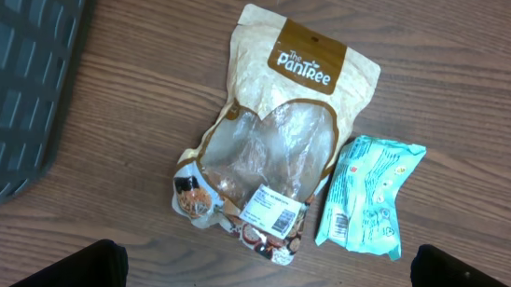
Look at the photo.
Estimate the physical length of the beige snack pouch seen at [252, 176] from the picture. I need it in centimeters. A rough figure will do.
around 21 centimetres
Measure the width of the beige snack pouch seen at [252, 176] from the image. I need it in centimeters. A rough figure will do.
around 12 centimetres
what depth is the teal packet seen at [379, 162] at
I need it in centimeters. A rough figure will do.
around 29 centimetres
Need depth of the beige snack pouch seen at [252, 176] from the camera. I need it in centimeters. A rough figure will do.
around 27 centimetres
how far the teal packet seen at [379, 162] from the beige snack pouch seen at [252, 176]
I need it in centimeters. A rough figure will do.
around 12 centimetres
